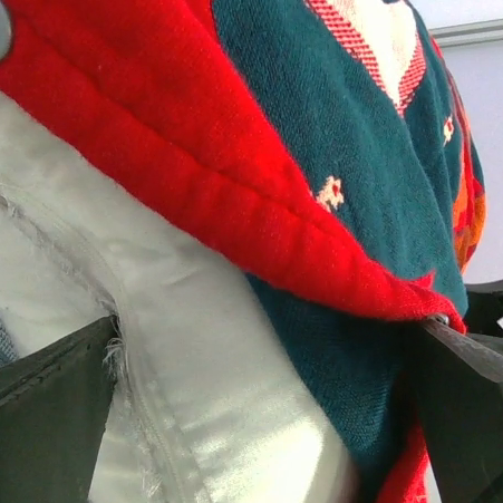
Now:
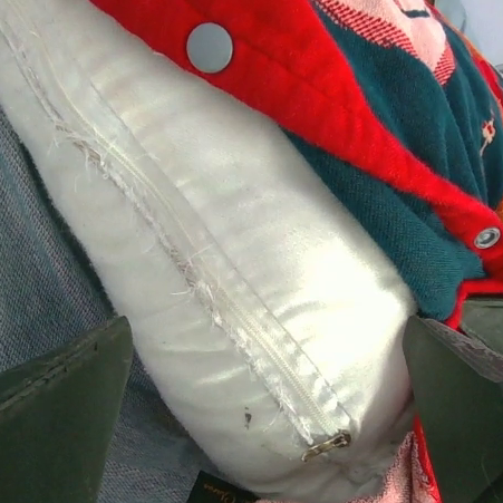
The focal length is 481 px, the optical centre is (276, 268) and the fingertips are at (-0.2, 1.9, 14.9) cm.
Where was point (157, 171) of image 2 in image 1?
[84, 227]
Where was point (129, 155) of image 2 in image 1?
[48, 205]
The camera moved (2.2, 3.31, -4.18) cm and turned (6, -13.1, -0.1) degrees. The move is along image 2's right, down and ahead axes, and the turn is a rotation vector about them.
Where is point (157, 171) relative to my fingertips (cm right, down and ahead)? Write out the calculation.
Match in image 1: (84, 227)
Lens distortion: small
Without the rotation = (84, 227) rotated by (-6, 13.1, 0.1) degrees = (203, 278)
Parallax in y = 278 - 171 = 107 px
Pixels from centre = 278 - 268 = 10 px
Depth = (focal length * move down - pixels from centre * move ahead) / parallax = (481 * 3.31 - 10 * (-4.18)) / 107 = (1592.11 - (-41.8)) / 107 = 1633.91 / 107 = 15.3 cm
Right of the camera = (x - centre x) * depth / focal length = (157 - 276) * 15.3 / 481 = -3.8 cm
Down from the camera = (y - centre y) * depth / focal length = (171 - 268) * 15.3 / 481 = -3.1 cm
From the fingertips = (right, down, depth) - fingertips = (-3.8, -3.1, 15.3) - (-0.2, 1.9, 14.9) = (-3.6, -5.0, 0.4) cm
Between the fingers? no
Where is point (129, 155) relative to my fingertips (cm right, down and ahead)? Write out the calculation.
Match in image 1: (48, 205)
Lens distortion: small
Without the rotation = (48, 205) rotated by (-6, 13.1, 0.1) degrees = (173, 258)
Parallax in y = 258 - 155 = 103 px
Pixels from centre = 258 - 268 = -10 px
Depth = (focal length * move down - pixels from centre * move ahead) / parallax = (481 * 3.31 - (-10) * (-4.18)) / 103 = (1592.11 - 41.8) / 103 = 1550.31 / 103 = 15.1 cm
Right of the camera = (x - centre x) * depth / focal length = (129 - 276) * 15.1 / 481 = -4.6 cm
Down from the camera = (y - centre y) * depth / focal length = (155 - 268) * 15.1 / 481 = -3.5 cm
From the fingertips = (right, down, depth) - fingertips = (-4.6, -3.5, 15.1) - (-0.2, 1.9, 14.9) = (-4.4, -5.4, 0.2) cm
Between the fingers? no
